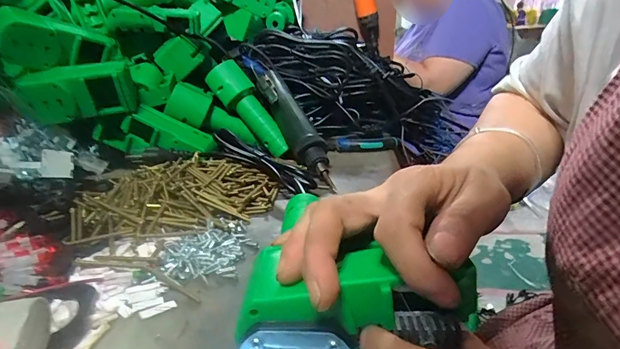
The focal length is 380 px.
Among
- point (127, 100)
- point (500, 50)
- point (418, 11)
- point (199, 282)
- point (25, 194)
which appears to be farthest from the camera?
point (418, 11)

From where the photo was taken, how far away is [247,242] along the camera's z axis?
32.9cm

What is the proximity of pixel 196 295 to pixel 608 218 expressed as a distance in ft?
0.833

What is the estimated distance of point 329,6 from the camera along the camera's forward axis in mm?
785

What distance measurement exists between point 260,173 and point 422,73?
89.6 cm

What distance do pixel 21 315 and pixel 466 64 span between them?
1230 mm

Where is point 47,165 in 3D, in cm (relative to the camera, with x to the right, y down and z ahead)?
(-30.2, -1.0, 43.6)

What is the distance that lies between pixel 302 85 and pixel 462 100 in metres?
0.787

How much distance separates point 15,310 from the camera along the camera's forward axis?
0.633ft

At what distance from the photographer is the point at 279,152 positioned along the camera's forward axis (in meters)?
0.521

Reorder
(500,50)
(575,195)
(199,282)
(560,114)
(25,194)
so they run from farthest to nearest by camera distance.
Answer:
(500,50), (25,194), (560,114), (199,282), (575,195)

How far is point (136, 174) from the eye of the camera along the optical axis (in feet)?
1.338

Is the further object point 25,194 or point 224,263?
point 25,194

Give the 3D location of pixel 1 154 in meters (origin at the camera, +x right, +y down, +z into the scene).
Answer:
(-0.345, -0.023, 0.424)

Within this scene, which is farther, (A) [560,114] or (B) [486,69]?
(B) [486,69]

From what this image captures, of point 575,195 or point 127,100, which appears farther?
point 127,100

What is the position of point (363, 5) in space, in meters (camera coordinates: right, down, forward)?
(0.107, -0.338, 0.757)

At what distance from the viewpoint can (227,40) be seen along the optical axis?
2.279ft

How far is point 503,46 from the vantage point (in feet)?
3.842

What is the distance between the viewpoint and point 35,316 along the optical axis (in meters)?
0.196

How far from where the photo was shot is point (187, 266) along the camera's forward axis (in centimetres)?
29.1

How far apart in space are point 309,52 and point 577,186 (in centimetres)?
49.4

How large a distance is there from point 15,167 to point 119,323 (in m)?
0.285
